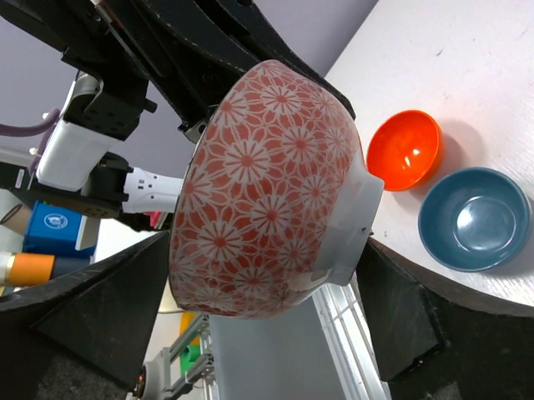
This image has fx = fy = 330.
I want a half-size crop that excludes the blue bowl @ (476, 212). Which half do I discard, right or left? Answer: right
Which way should the orange bowl @ (405, 153) slide to get closer to the centre of the photo, left or right? Answer: left
